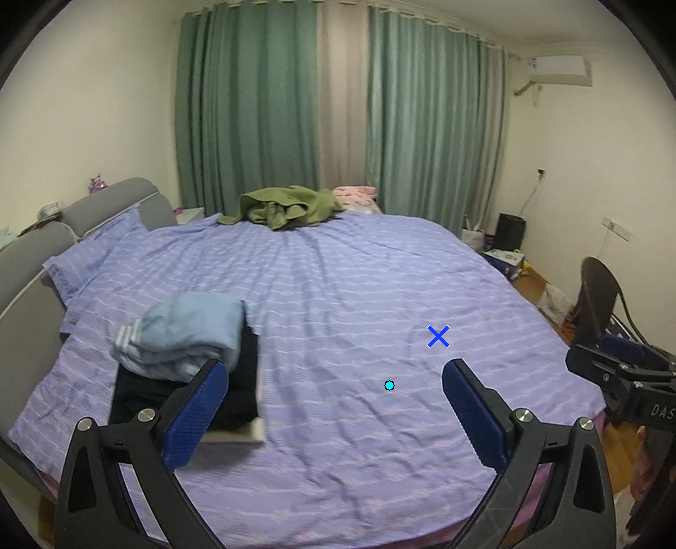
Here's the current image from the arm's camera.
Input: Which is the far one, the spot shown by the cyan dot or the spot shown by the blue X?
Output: The spot shown by the blue X.
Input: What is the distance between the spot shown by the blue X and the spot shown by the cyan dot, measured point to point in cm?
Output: 24.6 centimetres.
